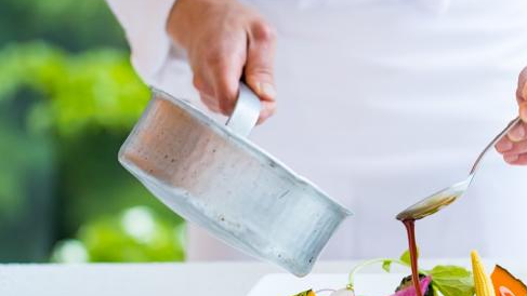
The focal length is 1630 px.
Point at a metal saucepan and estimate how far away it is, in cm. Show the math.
Location: (231, 182)
Endpoints: (140, 119), (324, 244)
Apparent span = √((324 − 140)² + (244 − 119)²) = 222 px
Real span ≈ 14.2 cm
Distance = focal length × real span ÷ apparent span = 1630 × 14.2 ÷ 222 = 104.3 cm
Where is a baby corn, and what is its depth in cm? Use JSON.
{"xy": [483, 290], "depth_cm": 119.3}
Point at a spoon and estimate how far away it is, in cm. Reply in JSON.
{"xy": [463, 185], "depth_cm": 119.4}
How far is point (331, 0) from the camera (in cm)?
151.6
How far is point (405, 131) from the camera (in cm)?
153.9
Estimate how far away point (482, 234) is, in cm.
154.8
